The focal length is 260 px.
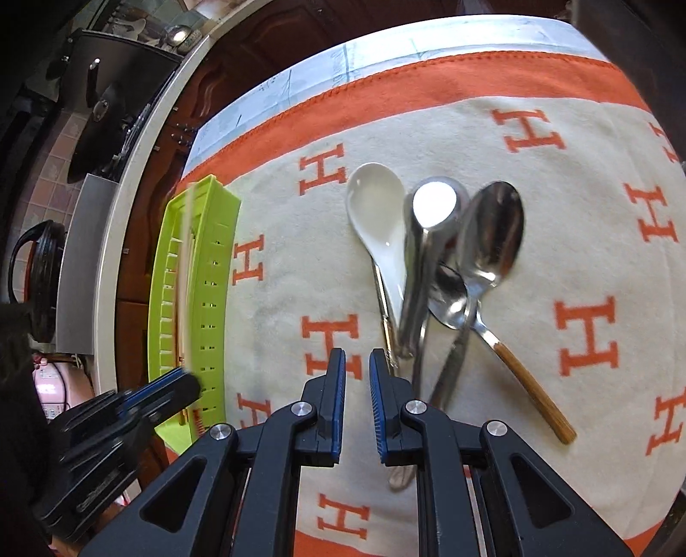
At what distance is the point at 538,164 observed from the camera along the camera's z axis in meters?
0.133

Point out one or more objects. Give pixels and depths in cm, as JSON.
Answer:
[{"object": "steel ladle-type spoon", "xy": [433, 205], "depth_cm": 14.3}, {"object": "white ceramic spoon", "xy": [377, 210], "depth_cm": 16.8}, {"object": "smaller steel spoon", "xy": [448, 300], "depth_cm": 14.8}, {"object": "wooden handle", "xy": [532, 388], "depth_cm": 11.7}]

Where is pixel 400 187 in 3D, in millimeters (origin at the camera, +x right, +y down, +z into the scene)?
(30, -73, 166)

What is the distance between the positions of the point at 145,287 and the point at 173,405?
42.8cm

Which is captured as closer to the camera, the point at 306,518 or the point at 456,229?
the point at 456,229

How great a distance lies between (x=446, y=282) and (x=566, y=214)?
9.8cm

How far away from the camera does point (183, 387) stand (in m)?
0.132

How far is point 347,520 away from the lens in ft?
0.524

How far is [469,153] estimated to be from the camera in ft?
0.513

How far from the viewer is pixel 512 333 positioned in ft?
0.441

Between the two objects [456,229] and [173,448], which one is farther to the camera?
[173,448]

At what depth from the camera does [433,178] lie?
0.162 metres

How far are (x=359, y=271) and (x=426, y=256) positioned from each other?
57mm

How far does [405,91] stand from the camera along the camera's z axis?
18.5 centimetres

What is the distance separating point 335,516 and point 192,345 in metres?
0.198

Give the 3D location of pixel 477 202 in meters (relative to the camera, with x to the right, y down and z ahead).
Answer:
(0.067, -0.051, 0.127)

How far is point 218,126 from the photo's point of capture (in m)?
0.345
